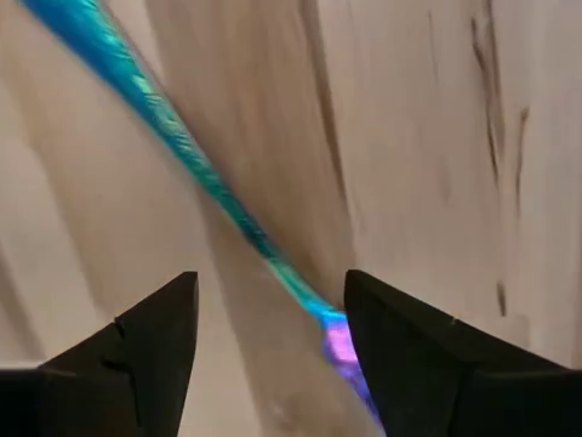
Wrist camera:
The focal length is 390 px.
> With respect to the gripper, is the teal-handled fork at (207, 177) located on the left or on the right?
left
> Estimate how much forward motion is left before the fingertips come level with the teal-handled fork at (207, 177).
about 2 cm
